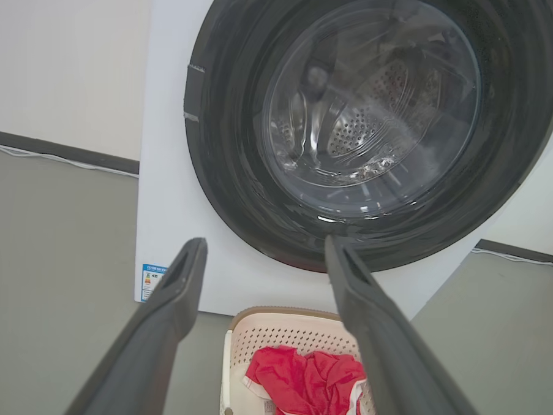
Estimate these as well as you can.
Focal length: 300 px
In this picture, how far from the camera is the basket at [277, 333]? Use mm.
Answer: 576 millimetres.
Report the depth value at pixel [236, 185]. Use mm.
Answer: 469 millimetres.
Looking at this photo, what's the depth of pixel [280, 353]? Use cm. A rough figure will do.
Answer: 58 centimetres.
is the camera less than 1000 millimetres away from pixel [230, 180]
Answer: Yes.
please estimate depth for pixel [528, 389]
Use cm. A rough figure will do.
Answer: 76 centimetres.
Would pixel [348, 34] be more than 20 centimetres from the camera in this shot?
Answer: Yes.
